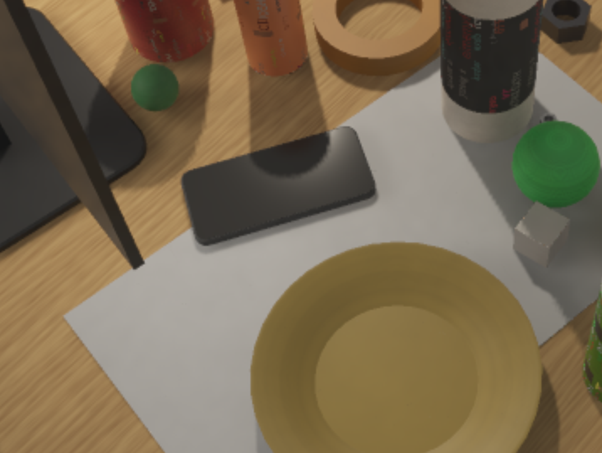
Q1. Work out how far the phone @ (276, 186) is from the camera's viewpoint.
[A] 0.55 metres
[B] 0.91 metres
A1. [B]

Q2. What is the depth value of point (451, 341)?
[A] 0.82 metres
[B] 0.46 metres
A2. [A]

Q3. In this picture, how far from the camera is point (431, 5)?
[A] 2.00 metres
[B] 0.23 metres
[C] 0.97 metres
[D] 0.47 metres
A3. [C]

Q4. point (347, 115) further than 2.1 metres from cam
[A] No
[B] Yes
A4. [A]

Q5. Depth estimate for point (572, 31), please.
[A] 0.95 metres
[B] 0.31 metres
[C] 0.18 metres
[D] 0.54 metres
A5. [A]

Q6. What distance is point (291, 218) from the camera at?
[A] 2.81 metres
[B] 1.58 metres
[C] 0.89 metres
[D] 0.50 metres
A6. [C]

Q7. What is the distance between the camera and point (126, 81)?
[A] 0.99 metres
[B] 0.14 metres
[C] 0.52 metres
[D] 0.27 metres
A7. [A]

